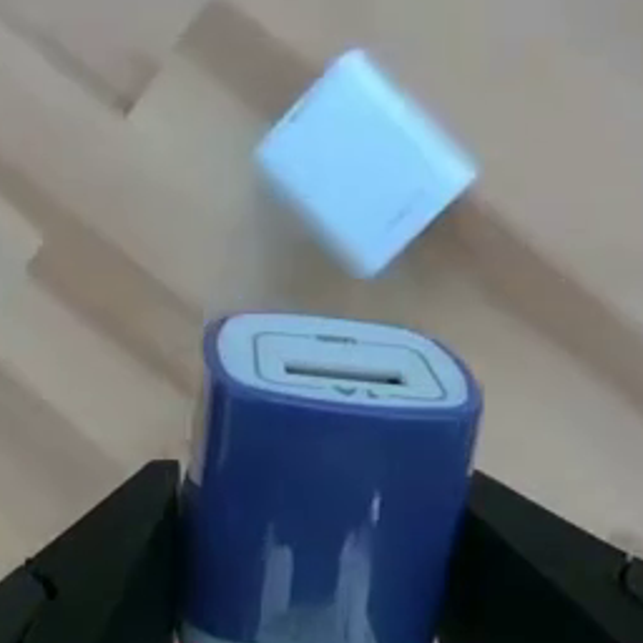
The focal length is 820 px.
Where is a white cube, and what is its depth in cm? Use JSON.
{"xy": [367, 162], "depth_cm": 20.0}
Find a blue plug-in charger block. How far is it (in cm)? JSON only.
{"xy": [337, 493], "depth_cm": 8.1}
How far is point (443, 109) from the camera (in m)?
0.22
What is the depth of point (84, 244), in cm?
25.2
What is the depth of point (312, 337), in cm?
9.4
